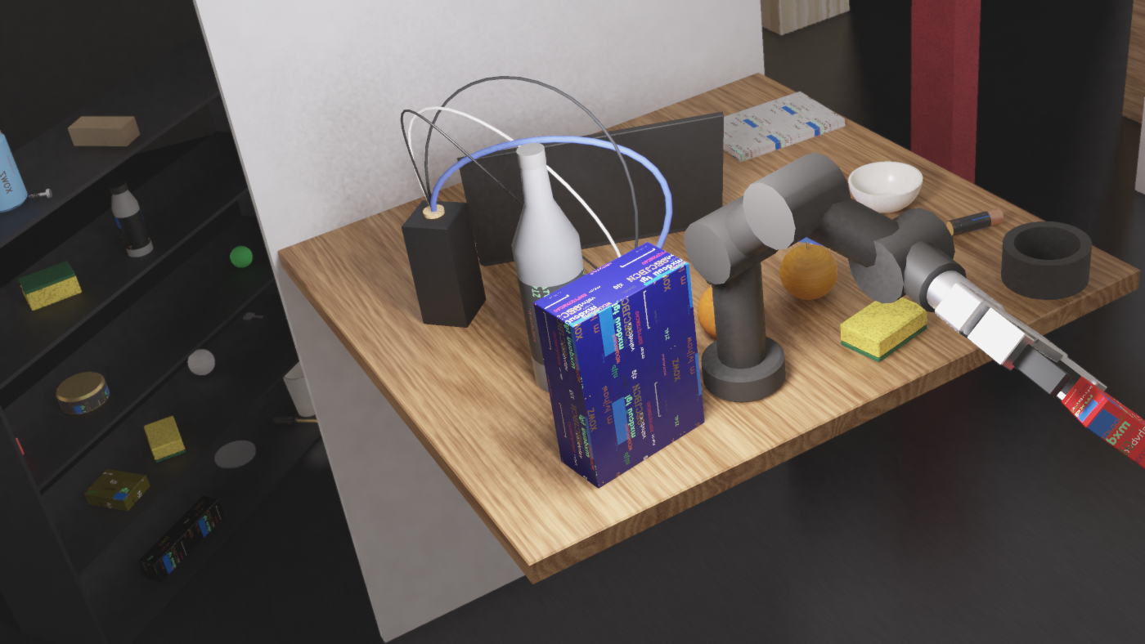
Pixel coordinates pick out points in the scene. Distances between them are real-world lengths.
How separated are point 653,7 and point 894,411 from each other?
106.1 centimetres

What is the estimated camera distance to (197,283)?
2.749 m

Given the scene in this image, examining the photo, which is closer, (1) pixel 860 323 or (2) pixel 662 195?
(1) pixel 860 323

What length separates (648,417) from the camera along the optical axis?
148.5 centimetres

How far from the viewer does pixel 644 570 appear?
2.505 metres

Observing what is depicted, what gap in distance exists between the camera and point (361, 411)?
2.197 metres

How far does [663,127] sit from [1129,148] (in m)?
2.217

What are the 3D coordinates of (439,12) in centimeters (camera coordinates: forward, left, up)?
(195.8, 18.6, 43.4)

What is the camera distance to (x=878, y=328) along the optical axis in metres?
1.600

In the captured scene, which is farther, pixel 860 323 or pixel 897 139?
pixel 897 139

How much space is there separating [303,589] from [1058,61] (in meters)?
2.642

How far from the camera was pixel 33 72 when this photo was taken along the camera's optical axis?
13.289 ft

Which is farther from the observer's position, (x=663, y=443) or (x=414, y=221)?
(x=414, y=221)

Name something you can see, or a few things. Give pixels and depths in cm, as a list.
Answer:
- battery (975,221): 178.8 cm
- sponge (883,328): 160.0 cm

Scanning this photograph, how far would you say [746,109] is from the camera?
2148 millimetres

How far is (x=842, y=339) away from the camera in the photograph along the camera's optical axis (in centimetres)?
162.7

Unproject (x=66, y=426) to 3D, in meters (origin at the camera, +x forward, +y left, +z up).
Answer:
(2.401, 0.870, -0.179)

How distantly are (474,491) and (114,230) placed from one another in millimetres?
1319
